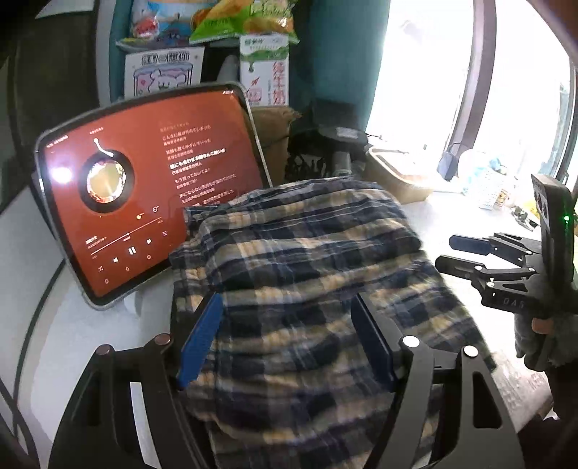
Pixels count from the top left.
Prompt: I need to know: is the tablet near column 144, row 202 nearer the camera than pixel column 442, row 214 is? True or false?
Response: True.

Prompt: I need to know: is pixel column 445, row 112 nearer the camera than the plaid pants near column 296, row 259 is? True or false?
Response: False.

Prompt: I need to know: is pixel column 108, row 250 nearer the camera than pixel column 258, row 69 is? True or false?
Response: True.

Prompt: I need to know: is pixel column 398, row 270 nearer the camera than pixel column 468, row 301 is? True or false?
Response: True.

